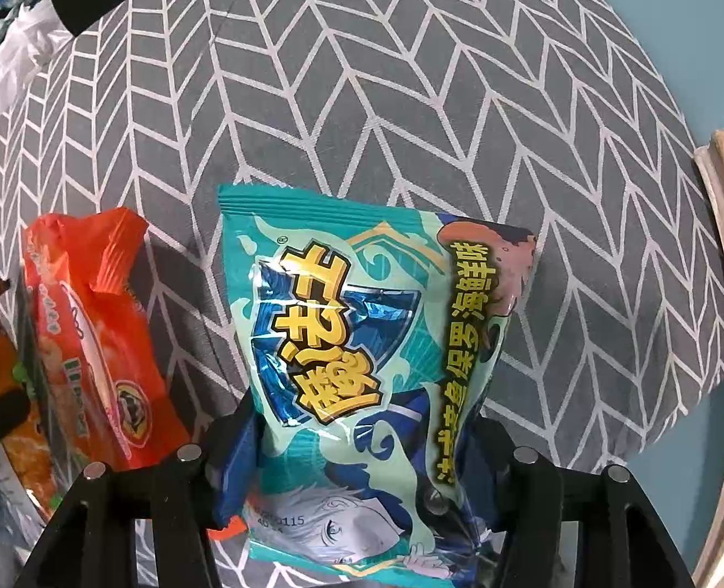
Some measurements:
**Question:** Which one's further back, point (277, 493) or point (596, 248)?
1) point (596, 248) 2) point (277, 493)
**Answer:** 1) point (596, 248)

**Question:** At what distance from the camera does point (393, 470) appear?
1) 0.048 m 2) 0.159 m 3) 0.088 m
**Answer:** 3) 0.088 m

**Question:** Now find how far point (277, 493) is from point (383, 410).
1) 0.042 m 2) 0.021 m
**Answer:** 1) 0.042 m

**Question:** What depth does the camera see point (612, 396) at?
1) 0.281 m 2) 0.143 m
**Answer:** 2) 0.143 m

**Question:** Is it more than 0.2 m from the camera to point (470, 340)?
1) Yes 2) No
**Answer:** 2) No

**Question:** Judge whether point (451, 356) lies more than 0.15 m away from the camera.
1) Yes 2) No
**Answer:** 2) No

**Question:** How far is point (393, 470) to point (470, 340)?
1) 0.028 m 2) 0.043 m
**Answer:** 2) 0.043 m

**Question:** Could you estimate how far point (383, 410) is from the camera?
1) 0.020 m 2) 0.042 m 3) 0.089 m 4) 0.191 m
**Answer:** 3) 0.089 m

